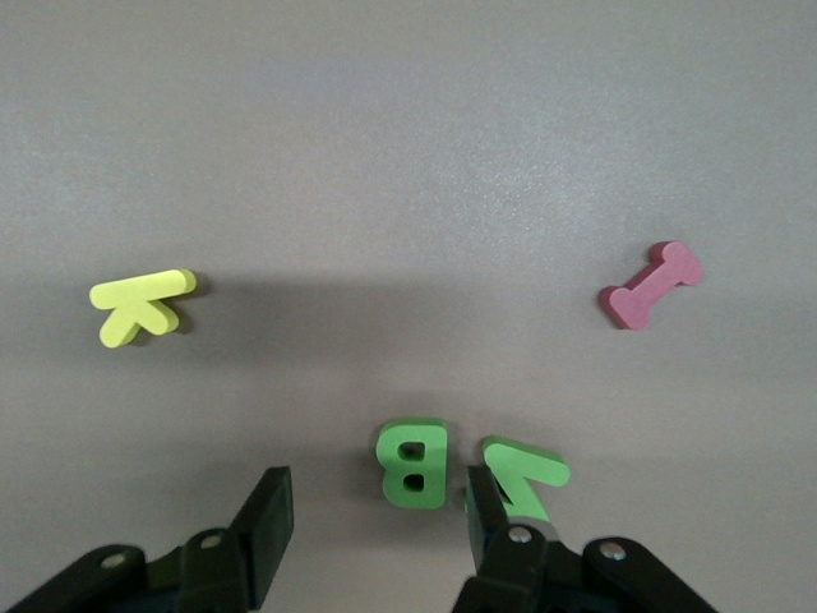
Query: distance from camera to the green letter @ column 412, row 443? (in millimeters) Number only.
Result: 177
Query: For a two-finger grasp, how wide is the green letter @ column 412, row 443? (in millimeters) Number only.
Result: 23
